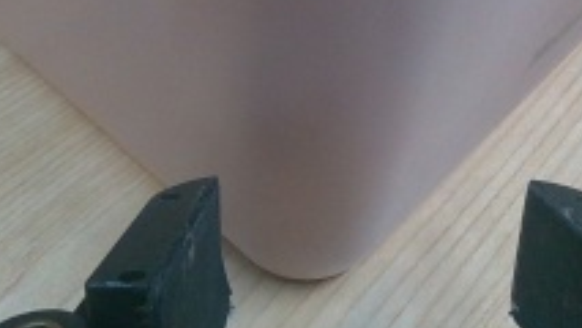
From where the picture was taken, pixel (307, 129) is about ten centimetres away.
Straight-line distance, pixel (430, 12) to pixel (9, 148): thirteen centimetres.
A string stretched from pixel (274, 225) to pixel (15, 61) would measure twelve centimetres.
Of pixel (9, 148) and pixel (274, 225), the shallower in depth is pixel (274, 225).
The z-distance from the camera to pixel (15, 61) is nineteen centimetres.
